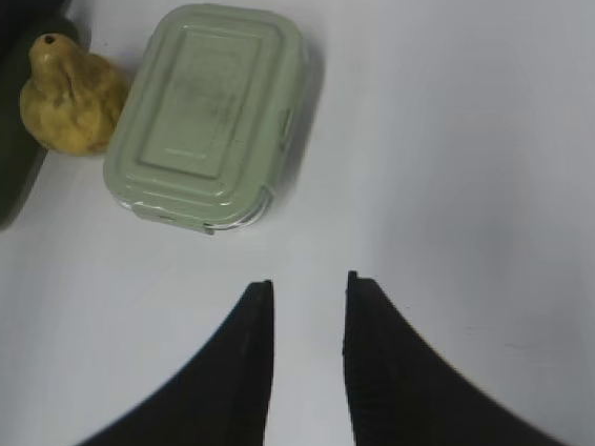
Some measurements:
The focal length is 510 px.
measured depth of point column 361, row 345: 9.8 cm.
true distance the lunch box seen at column 207, row 116 to point column 261, row 102: 3.3 cm.
z offset the lunch box seen at column 207, row 116 from point column 365, row 287: 19.9 cm.
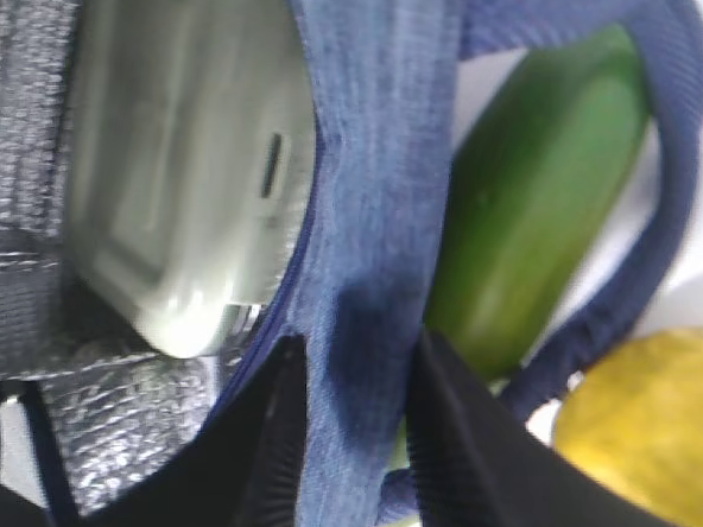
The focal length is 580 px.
measured depth of point column 663, row 167: 16.7 cm.
true distance point column 666, row 156 to point column 685, row 266: 3.3 cm.
z offset point column 666, row 156 from point column 447, row 399: 7.5 cm.
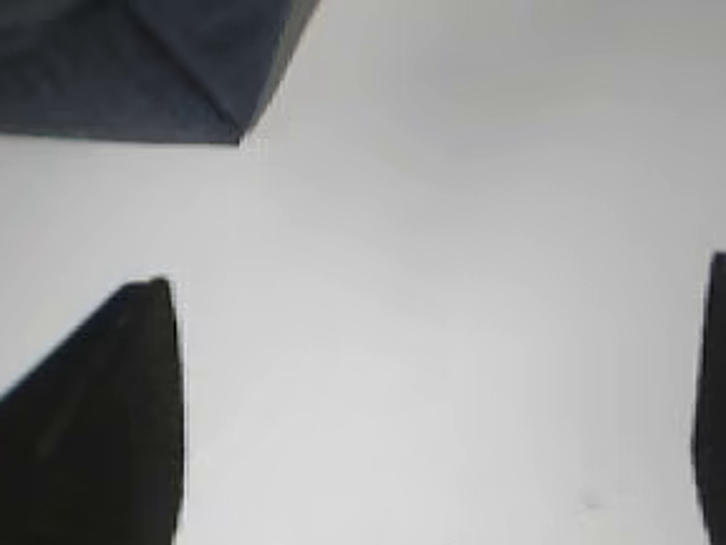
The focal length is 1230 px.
measured depth of point column 407, row 372: 30.8 cm.
true distance point column 651, row 114 to point column 99, row 263: 14.1 cm.
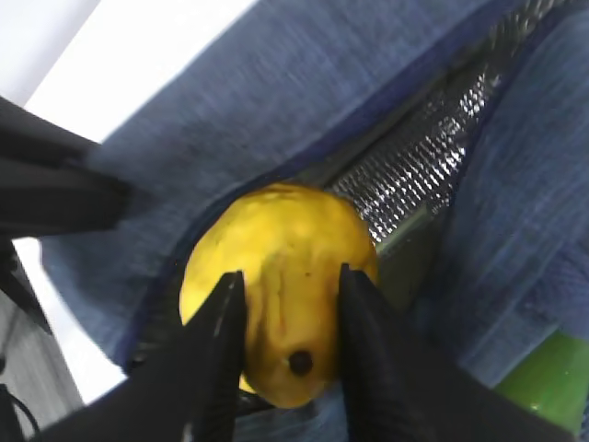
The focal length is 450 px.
measured depth of point column 185, row 418: 6.0 cm.
true distance point column 65, row 51 to point column 460, row 378: 58.0 cm.
